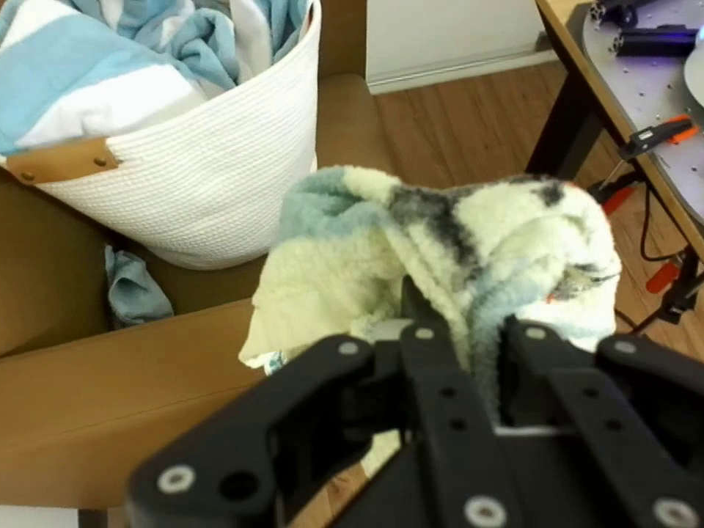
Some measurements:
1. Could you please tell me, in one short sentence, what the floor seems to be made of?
The floor seems to be made of wood or a wood-look material.
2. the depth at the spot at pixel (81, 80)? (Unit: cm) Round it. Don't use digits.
Sixty-one centimetres
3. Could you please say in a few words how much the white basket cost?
Can't tell from the photo.
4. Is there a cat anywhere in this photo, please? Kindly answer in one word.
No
